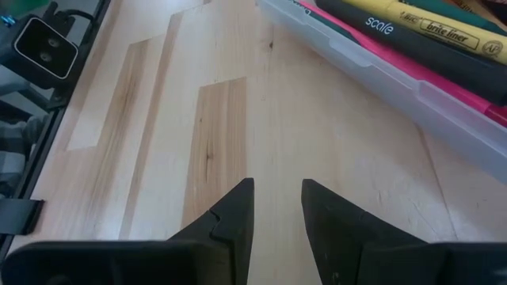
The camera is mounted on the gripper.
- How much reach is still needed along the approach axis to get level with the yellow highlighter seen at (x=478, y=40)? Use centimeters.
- Approximately 2.0 centimeters.
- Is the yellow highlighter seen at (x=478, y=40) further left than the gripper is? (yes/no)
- no
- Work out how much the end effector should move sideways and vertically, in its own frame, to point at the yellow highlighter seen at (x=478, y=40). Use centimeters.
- Right: 8.3 centimeters, up: 5.9 centimeters.
